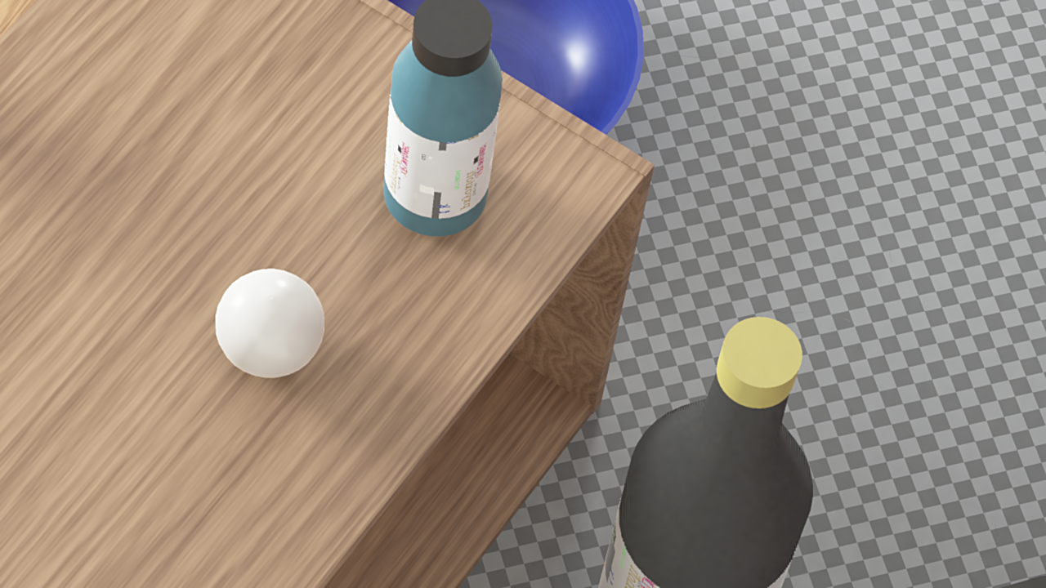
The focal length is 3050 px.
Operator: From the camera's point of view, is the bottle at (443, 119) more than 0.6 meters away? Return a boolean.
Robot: true
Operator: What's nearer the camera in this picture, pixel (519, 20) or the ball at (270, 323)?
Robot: the ball at (270, 323)
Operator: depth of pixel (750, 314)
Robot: 1.50 meters
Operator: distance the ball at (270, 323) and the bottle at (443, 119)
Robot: 0.10 meters
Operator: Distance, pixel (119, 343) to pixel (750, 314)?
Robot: 0.39 meters
